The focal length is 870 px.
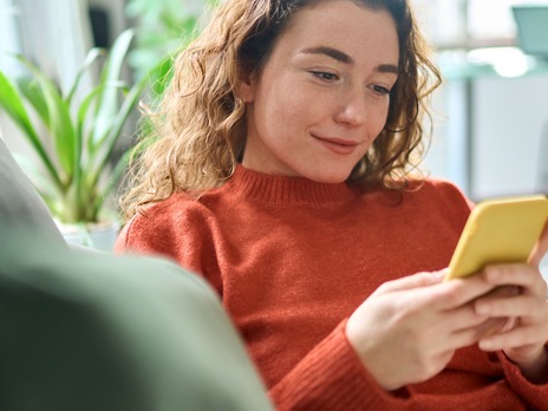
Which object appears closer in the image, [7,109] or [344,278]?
[344,278]

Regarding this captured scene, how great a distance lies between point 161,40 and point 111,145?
1724 millimetres

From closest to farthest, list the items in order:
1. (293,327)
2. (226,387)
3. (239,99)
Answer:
(226,387), (293,327), (239,99)

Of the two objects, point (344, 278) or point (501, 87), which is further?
point (501, 87)

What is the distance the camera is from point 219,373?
0.45 m

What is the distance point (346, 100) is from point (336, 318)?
0.92ft

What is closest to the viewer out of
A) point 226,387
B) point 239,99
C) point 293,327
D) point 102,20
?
point 226,387

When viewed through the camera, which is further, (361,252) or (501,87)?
(501,87)

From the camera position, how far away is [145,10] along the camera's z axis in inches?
146

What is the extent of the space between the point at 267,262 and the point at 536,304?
0.35 metres

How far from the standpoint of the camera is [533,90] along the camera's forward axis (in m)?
4.66

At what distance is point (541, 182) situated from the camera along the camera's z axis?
4.70 metres

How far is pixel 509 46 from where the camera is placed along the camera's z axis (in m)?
4.83

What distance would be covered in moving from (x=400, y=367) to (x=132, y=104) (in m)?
1.11

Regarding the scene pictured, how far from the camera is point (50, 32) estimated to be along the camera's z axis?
2984mm

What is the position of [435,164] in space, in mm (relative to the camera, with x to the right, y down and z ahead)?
(604, -152, 3236)

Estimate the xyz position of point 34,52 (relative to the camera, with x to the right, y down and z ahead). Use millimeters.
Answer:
(-801, -513, 2927)

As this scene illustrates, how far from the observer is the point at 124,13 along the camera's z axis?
4148mm

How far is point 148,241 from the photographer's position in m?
1.12

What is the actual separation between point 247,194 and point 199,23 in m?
0.41

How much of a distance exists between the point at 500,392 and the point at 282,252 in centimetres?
32

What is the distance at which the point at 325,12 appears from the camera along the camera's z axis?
1128 mm

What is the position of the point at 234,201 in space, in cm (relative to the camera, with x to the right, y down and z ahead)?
(-5, -1, 118)
